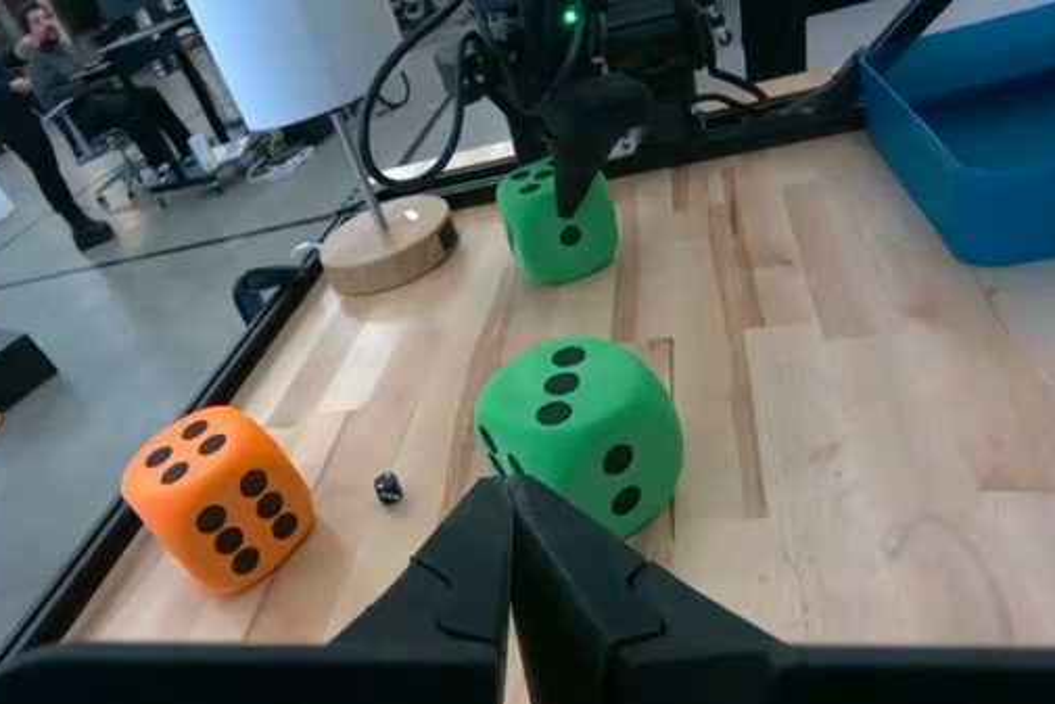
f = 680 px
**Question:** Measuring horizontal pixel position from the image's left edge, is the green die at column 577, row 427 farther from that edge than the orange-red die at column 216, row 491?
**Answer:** yes

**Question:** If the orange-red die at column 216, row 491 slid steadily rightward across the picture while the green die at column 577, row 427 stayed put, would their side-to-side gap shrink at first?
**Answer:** yes

